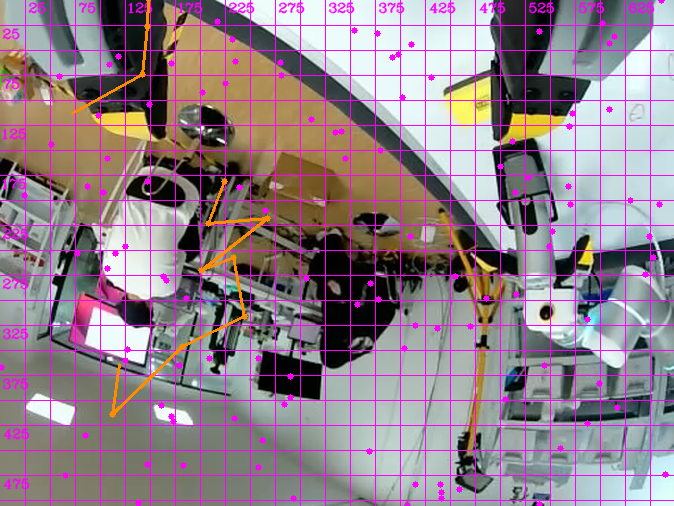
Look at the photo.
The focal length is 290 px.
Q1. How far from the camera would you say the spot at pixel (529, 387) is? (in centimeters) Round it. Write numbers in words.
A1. one hundred thirty-eight centimetres

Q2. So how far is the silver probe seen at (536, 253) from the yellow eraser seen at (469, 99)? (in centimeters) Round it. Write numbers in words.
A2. nineteen centimetres

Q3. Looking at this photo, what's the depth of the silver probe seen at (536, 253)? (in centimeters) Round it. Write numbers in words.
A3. twenty-eight centimetres

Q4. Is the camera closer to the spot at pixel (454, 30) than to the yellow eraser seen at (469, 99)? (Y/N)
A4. Y

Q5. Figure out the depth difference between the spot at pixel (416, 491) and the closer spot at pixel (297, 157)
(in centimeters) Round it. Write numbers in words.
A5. thirty-eight centimetres

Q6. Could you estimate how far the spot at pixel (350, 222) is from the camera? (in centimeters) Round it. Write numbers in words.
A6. two hundred thirty centimetres

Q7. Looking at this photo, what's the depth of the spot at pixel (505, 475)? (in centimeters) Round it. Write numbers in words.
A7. one hundred fifty centimetres

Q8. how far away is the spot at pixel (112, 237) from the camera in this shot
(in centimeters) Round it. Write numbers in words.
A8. one hundred centimetres

